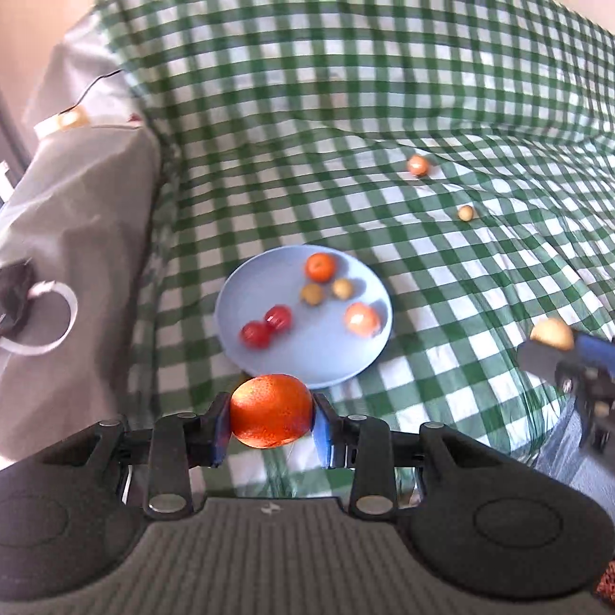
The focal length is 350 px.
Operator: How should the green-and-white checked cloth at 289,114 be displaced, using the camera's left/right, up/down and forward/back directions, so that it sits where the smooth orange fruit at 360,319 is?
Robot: right: 0.062 meters, down: 0.390 meters and back: 0.230 meters
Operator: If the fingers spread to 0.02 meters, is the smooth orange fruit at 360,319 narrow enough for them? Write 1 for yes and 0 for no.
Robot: 0
